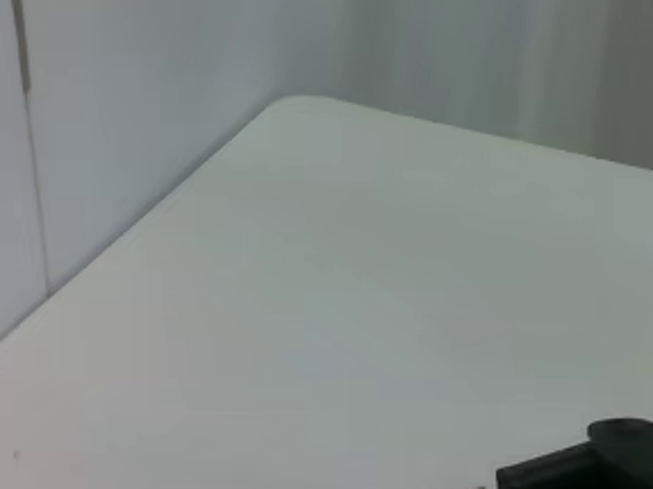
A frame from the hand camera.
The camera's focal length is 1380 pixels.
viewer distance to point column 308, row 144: 73.2 cm
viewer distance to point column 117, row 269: 63.4 cm
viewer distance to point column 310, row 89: 80.4 cm
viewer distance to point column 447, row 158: 72.8 cm
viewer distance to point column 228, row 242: 65.5 cm
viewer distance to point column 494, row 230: 66.9 cm
